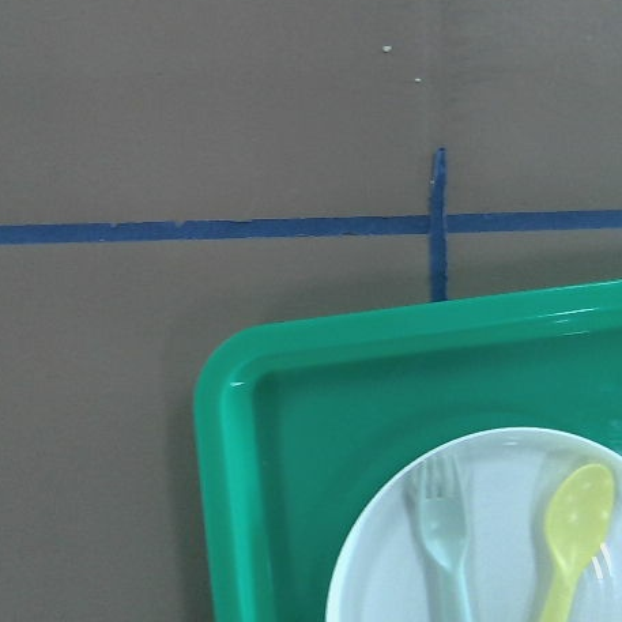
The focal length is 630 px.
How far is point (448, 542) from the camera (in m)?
0.315
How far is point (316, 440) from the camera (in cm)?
32.3
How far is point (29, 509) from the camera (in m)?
0.317
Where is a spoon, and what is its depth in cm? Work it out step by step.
Position in the image: (581, 505)
Endpoints: (546, 537), (599, 549)
Size in the image = sqrt((599 - 546)**2 + (549 - 537)**2) = 54 px
Physical size ~ 2.8 cm
Depth = focal length * physical size / size in the image = 630 * 2.8 / 54 = 32.7 cm
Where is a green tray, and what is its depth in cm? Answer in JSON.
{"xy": [319, 407], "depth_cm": 32.4}
